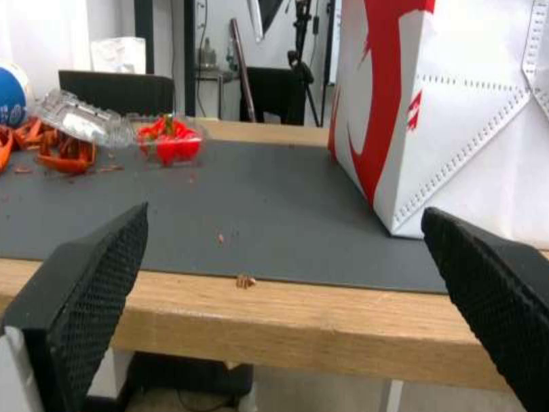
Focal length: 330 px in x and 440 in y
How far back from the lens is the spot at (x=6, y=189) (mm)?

About 309 millimetres

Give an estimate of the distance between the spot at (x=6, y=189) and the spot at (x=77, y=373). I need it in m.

About 0.324 metres

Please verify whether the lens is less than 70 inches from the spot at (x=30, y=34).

Yes

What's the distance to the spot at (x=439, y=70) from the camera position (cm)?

About 24.3 centimetres

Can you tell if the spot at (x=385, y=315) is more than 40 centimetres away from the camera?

No

